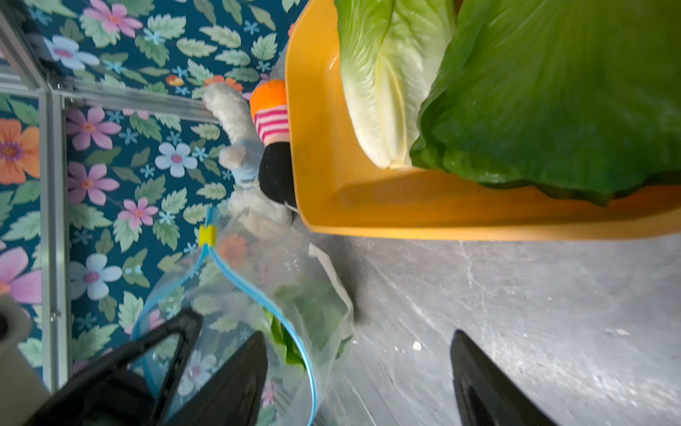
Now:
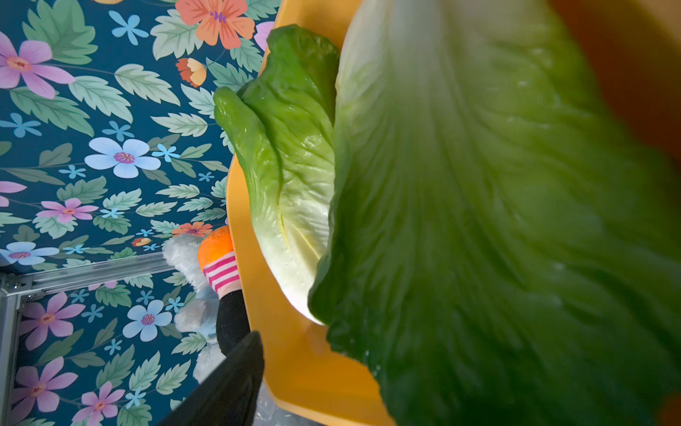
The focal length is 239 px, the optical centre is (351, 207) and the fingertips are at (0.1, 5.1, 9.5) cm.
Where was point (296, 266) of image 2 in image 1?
[374, 111]
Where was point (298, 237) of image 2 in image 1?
[391, 80]
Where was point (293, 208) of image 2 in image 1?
[394, 51]
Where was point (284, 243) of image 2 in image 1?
[370, 87]
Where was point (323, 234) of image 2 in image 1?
[409, 85]
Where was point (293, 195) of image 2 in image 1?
[397, 39]
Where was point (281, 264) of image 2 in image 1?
[358, 107]
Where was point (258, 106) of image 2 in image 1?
out of view
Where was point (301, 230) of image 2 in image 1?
[395, 74]
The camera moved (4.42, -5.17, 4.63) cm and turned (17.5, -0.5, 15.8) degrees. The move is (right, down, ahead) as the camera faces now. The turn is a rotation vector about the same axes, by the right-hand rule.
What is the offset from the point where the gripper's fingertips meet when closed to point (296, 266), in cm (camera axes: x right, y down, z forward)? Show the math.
Match in image 1: (374, 111)
Lens distortion: small, but non-square pixels can throw off triangulation
Depth by eye ≈ 14.6 cm
Right of the camera ≈ -3.3 cm
Down from the camera ≈ 3.4 cm
From the fingertips = (right, down, depth) − fingertips = (-3.3, 3.4, 14.6) − (0.1, 5.1, 9.5) = (-3.4, -1.7, 5.1) cm
Between the fingers? no
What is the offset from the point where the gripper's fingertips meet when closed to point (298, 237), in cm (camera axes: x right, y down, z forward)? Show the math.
Match in image 1: (391, 80)
Lens distortion: small, but non-square pixels can throw off triangulation
Depth by eye ≈ 14.1 cm
Right of the camera = (x − centre x) × depth ÷ focal length = (298 − 351) × 14.1 ÷ 239 = -3.1 cm
Down from the camera = (y − centre y) × depth ÷ focal length = (237 − 207) × 14.1 ÷ 239 = 1.8 cm
From the fingertips = (right, down, depth) − fingertips = (-3.1, 1.8, 14.1) − (0.1, 5.1, 9.5) = (-3.2, -3.3, 4.6) cm
Between the fingers? no
